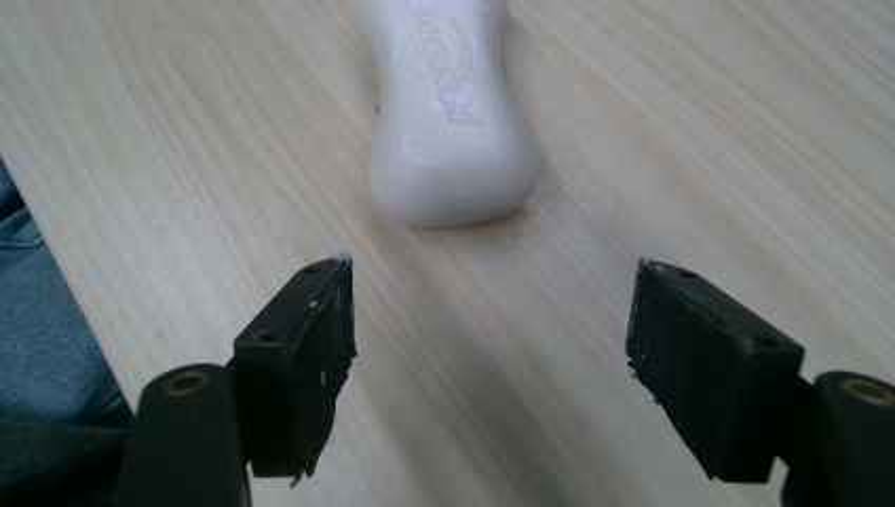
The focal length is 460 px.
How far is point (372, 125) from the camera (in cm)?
16.4
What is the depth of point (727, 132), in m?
0.16
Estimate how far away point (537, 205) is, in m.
0.15
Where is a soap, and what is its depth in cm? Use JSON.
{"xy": [452, 117], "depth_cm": 12.9}
